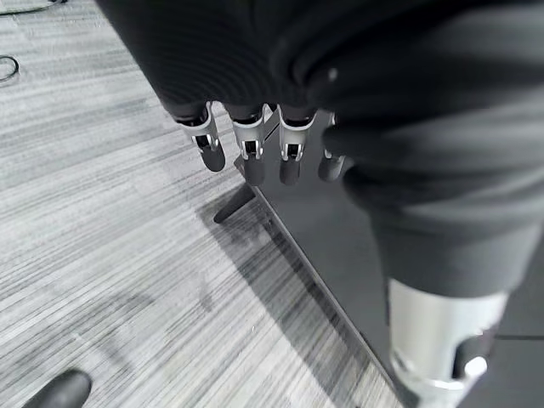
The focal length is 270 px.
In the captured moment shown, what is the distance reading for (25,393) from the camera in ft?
1.351

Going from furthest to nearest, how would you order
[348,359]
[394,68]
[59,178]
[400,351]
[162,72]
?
1. [348,359]
2. [59,178]
3. [400,351]
4. [162,72]
5. [394,68]

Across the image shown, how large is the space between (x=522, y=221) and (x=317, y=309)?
726mm

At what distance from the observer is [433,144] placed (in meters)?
0.056

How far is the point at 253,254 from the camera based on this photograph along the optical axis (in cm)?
69.1

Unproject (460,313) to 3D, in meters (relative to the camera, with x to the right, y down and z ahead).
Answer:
(0.056, 0.028, 0.082)

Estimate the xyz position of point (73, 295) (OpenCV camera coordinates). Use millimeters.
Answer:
(-360, 132, 481)

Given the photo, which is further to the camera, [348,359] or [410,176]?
[348,359]

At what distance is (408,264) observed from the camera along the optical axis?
8.2 cm

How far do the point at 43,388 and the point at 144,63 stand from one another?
572 millimetres

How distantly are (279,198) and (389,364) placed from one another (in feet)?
1.130

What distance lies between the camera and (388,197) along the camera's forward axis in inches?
2.78

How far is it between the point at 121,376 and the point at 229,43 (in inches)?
23.05

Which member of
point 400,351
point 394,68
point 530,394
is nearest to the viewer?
point 394,68

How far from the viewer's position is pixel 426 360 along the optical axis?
0.316 ft

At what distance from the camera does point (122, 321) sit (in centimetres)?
50.5

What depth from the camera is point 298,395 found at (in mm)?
640

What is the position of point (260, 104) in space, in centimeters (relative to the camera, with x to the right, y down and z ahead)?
(-0.7, -4.9, 11.2)

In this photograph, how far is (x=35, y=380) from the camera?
0.423 m

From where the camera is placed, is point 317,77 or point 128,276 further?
point 128,276

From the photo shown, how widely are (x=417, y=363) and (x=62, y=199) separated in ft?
2.077

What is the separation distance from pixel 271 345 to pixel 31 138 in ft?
2.188

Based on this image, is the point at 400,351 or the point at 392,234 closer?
the point at 392,234
